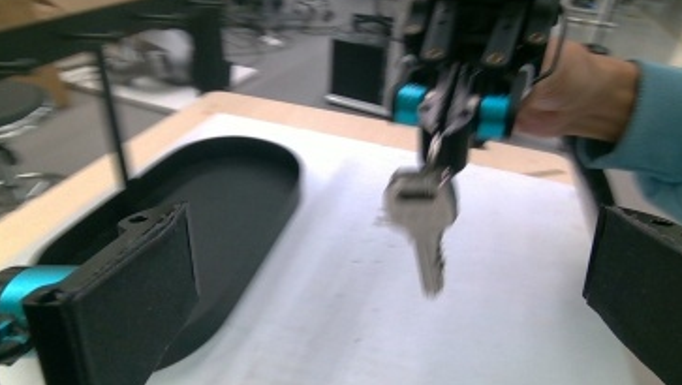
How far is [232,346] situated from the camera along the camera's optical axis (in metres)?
0.29

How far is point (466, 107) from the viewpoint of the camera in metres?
0.15

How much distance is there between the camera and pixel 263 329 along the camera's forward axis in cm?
30.7

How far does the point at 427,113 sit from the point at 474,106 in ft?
0.06

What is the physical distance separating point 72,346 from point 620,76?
29.2 centimetres

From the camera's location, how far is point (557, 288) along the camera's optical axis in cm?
36.0

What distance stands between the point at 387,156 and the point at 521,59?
1.189 ft

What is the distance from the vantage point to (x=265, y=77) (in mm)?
2434

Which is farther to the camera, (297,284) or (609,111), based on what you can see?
(297,284)

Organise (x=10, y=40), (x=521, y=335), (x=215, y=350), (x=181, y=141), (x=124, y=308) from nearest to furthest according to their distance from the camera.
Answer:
1. (x=124, y=308)
2. (x=10, y=40)
3. (x=215, y=350)
4. (x=521, y=335)
5. (x=181, y=141)

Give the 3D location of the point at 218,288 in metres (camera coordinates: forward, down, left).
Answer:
(0.335, 0.079, 0.100)

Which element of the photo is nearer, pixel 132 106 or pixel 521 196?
pixel 521 196

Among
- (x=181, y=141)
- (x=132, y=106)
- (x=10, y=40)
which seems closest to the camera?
(x=10, y=40)

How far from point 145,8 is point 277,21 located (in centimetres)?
336.4

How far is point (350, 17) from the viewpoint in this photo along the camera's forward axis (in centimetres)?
357.8

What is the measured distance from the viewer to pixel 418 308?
0.33 metres

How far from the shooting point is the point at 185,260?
0.08 metres

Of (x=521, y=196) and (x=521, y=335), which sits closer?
(x=521, y=335)

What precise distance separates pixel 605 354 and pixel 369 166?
0.31 metres

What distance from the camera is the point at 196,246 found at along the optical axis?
1.228ft

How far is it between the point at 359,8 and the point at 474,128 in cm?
414.8

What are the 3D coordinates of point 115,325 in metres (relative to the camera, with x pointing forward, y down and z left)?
(0.062, 0.020, 0.034)

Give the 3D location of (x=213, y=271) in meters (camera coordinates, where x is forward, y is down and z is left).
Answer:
(0.351, 0.068, 0.109)
